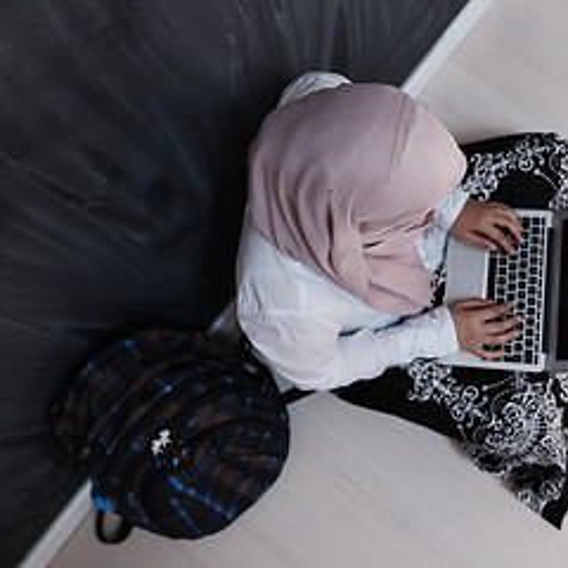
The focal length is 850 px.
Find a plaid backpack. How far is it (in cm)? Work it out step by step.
Pixel: (173, 431)
Edge pixels: (50, 410), (287, 453)
Apparent size = √((287 − 50)² + (453 − 410)²) = 241 px
Real size ≈ 41.7 cm
Depth = focal length × real size / apparent size = 850 × 41.7 / 241 = 147.1 cm
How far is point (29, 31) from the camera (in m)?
1.024
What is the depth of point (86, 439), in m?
1.437
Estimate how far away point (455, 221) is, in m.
1.662
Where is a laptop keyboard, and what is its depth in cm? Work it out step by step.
Pixel: (524, 289)
Edge pixels: (519, 360), (526, 218)
Apparent size = √((526 − 519)² + (360 − 218)²) = 142 px
Real size ≈ 27.1 cm
Depth = focal length × real size / apparent size = 850 × 27.1 / 142 = 162.2 cm
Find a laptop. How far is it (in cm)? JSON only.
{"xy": [554, 289], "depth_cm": 158.5}
